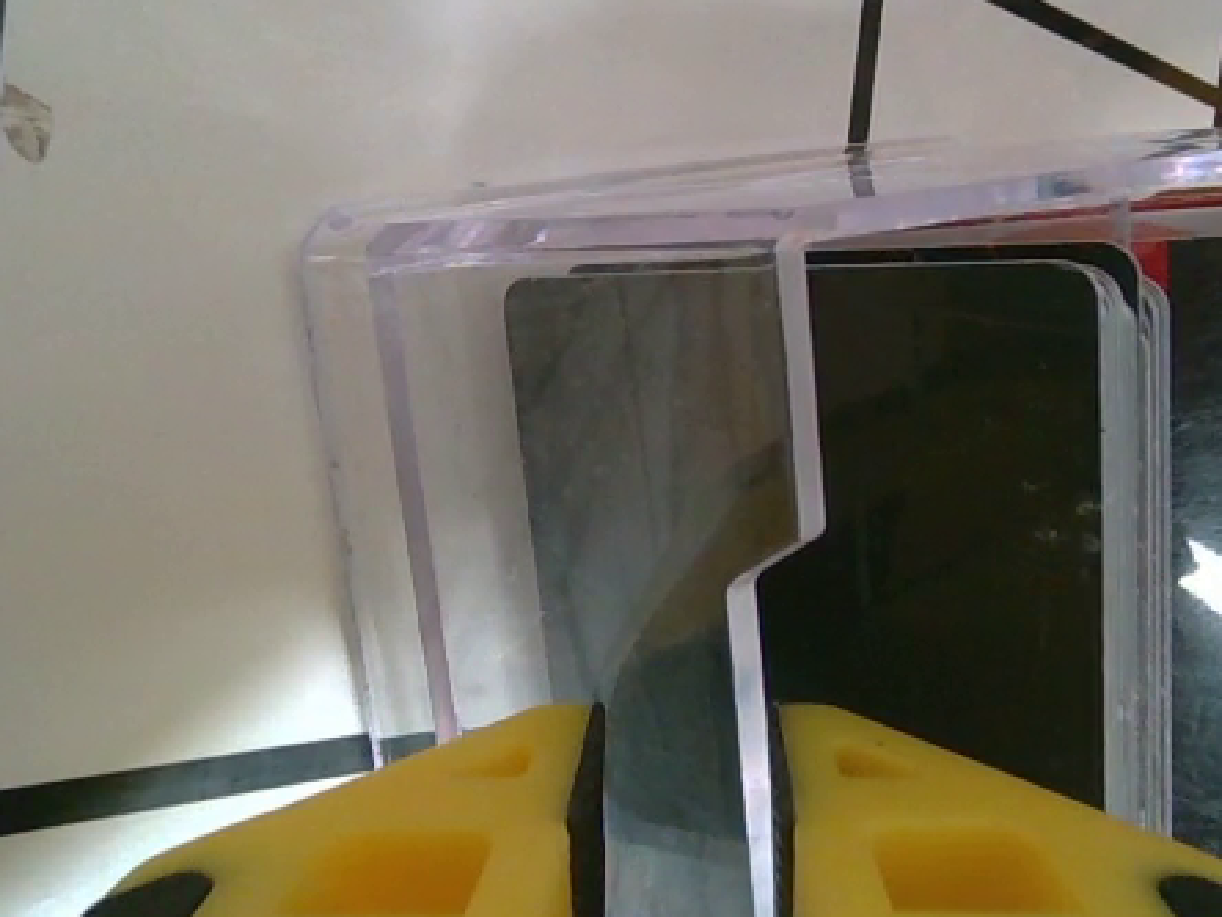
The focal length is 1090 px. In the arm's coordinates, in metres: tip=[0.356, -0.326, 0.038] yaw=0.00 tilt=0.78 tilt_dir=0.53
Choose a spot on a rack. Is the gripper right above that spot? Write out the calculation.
Rack: at (403, 519)
Spot straight below the gripper: (682, 755)
Error right in the image ~ -0.011 m
Error up in the image ~ 0.017 m
Image right, in the arm's axes = (cos(yaw), sin(yaw)) = (cos(0.00), sin(0.00)) = (1.000, 0.000)
Image up, in the arm's axes = (-sin(yaw), cos(yaw)) = (0.000, 1.000)
Move = error right * image right + error up * image up = -0.011 * (1.000, 0.000) + 0.017 * (0.000, 1.000) = (-0.011, 0.017) m
New position = tip + move = (0.356, -0.326) + (-0.011, 0.017) = (0.345, -0.309) m
Length of the move = sqrt((-0.011)**2 + 0.017**2) = 0.02025 m
Lined up (within 0.02 m)? 0.02025 >= 0.02, so no
